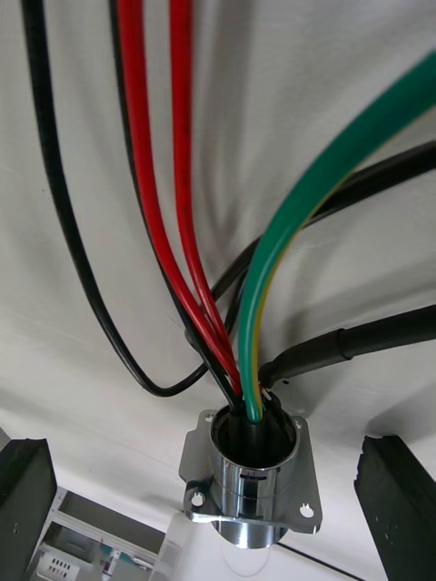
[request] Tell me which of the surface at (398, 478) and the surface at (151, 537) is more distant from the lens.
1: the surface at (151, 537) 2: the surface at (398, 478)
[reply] 1
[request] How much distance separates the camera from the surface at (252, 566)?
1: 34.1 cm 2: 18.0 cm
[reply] 1
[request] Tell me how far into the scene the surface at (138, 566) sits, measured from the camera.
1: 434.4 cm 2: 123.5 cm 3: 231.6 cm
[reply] 3
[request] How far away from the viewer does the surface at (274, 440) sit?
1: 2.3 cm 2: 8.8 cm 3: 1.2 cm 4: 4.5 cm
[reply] 2
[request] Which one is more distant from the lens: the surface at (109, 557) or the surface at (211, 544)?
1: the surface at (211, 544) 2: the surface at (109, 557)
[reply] 2
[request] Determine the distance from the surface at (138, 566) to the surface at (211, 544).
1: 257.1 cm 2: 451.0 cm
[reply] 1
